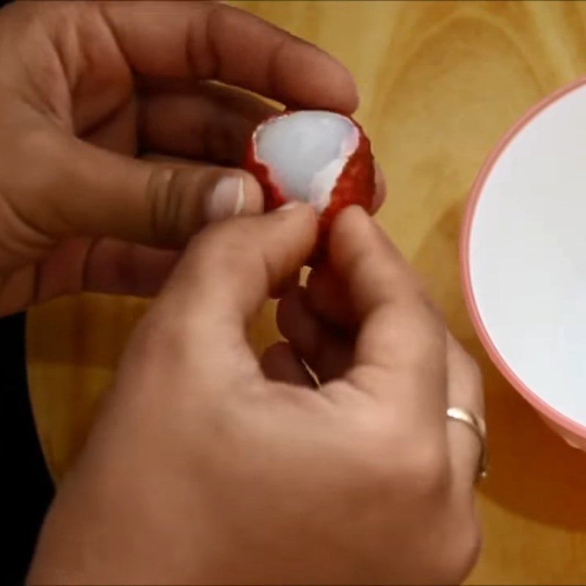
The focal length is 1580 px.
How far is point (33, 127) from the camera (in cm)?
40.1
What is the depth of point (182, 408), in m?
0.327
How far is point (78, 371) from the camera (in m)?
0.440
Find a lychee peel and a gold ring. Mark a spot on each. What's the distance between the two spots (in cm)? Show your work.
Lychee peel: pixel (312, 161), depth: about 37.7 cm
Gold ring: pixel (477, 431), depth: about 36.4 cm
Difference across the image: about 7.4 cm
Depth difference = 37.7 - 36.4 = 1.3 cm
Distance = sqrt(difference across the image^2 + depth difference^2) = sqrt(7.4^2 + 1.3^2) = 7.5 cm
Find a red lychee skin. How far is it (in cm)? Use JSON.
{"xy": [342, 192], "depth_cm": 37.8}
